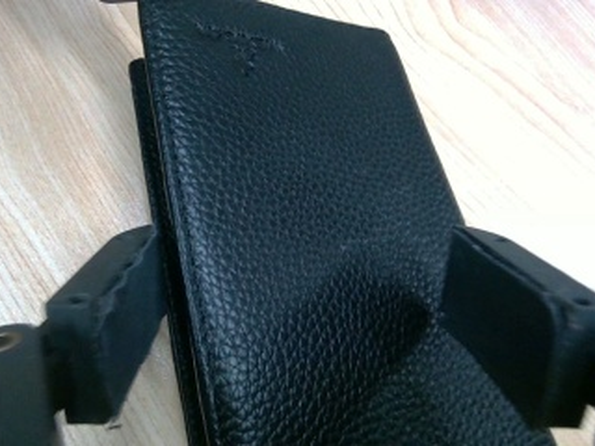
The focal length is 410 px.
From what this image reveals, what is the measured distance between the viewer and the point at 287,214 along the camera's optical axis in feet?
0.296

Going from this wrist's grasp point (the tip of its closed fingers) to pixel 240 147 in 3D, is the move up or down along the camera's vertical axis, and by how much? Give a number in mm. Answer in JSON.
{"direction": "up", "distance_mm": 24}

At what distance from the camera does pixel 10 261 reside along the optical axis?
0.106 metres

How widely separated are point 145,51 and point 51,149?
0.166ft

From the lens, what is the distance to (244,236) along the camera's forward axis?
0.085 m

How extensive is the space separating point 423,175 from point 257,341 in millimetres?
62

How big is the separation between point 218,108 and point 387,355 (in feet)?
0.219

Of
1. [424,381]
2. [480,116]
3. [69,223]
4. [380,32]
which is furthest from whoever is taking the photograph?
[480,116]

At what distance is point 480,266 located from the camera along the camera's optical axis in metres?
0.080

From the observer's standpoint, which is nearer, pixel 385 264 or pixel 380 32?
pixel 385 264

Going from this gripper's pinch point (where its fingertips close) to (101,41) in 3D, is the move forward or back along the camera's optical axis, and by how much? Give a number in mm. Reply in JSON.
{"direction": "forward", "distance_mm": 25}

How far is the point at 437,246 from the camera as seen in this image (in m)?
0.101

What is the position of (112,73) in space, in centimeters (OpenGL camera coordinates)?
(-6.4, 5.2, -13.4)

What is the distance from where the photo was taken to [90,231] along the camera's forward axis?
115mm

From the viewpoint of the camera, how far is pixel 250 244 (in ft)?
0.278

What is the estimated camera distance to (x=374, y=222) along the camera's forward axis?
9.8 centimetres

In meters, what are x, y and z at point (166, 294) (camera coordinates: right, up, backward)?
(-0.030, -0.016, -0.089)

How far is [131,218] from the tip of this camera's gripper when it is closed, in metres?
0.052

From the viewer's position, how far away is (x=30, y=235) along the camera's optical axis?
110mm

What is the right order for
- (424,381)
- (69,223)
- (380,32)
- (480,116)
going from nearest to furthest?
(424,381), (69,223), (380,32), (480,116)

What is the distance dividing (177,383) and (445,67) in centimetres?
16.0

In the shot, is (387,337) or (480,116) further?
(480,116)

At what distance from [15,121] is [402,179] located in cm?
11.8

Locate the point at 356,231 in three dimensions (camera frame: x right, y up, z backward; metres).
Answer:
(0.013, -0.002, -0.095)

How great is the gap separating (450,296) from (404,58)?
0.388 feet

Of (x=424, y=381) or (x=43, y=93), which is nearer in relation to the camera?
(x=424, y=381)

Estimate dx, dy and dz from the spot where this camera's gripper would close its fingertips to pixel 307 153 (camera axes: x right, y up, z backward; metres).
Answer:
(0.002, 0.023, 0.015)
